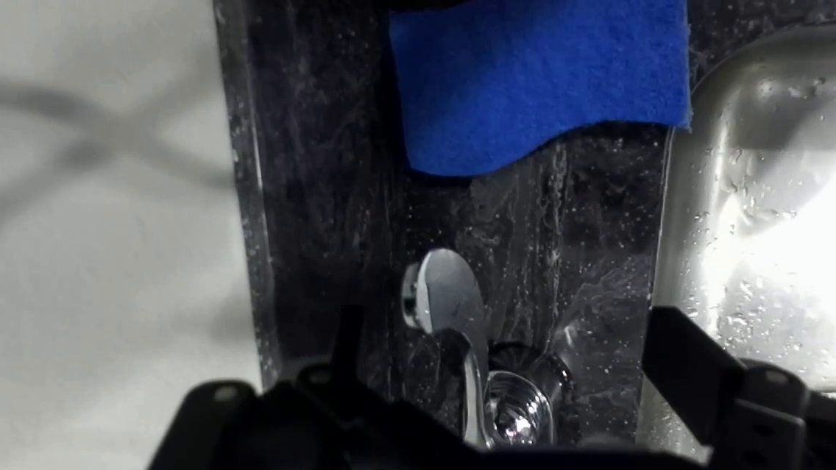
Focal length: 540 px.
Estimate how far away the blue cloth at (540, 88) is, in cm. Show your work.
True span ≈ 11.2 cm
Edges: (397, 88), (689, 88)
Span in the image = 689 − 397 = 292 px
Depth = focal length × true span ÷ span in the image = 540 × 11.2 ÷ 292 = 20.7 cm
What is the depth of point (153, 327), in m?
0.169
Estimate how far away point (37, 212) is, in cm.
13.3
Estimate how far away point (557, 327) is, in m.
0.260
